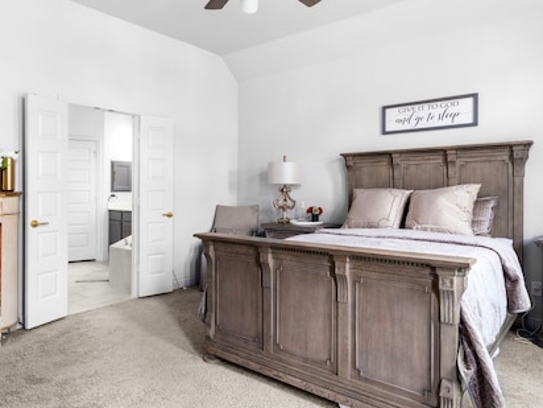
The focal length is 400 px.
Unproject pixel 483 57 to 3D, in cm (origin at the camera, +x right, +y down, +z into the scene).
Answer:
(200, -139, 374)

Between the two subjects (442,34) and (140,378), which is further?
(442,34)

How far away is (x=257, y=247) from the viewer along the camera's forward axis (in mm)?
2528

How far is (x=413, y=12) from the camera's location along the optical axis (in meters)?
3.87

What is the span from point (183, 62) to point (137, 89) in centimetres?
80

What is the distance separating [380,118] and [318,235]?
191cm

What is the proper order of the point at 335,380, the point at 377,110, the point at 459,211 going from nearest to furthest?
the point at 335,380 → the point at 459,211 → the point at 377,110

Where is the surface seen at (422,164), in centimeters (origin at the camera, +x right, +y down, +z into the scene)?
(152, -41, 403)

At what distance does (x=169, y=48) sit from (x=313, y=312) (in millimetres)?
3841

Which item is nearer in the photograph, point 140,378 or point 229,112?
point 140,378

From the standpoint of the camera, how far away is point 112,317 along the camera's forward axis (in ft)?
12.6

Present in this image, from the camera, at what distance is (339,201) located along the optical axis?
4.81 m

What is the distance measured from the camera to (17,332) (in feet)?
11.3

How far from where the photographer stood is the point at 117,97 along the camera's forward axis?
4.28m

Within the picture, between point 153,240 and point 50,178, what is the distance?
4.53 ft

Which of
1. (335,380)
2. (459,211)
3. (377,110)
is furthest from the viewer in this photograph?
(377,110)

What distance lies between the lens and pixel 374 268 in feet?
6.81

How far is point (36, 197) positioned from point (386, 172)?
136 inches

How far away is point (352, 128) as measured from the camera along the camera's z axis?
4.64 m

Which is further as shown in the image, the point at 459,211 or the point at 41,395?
the point at 459,211

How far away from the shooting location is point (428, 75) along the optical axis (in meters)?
4.08

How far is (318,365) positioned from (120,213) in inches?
192

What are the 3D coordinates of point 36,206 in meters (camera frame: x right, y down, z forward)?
(-2.14, 0.02, 3.53)
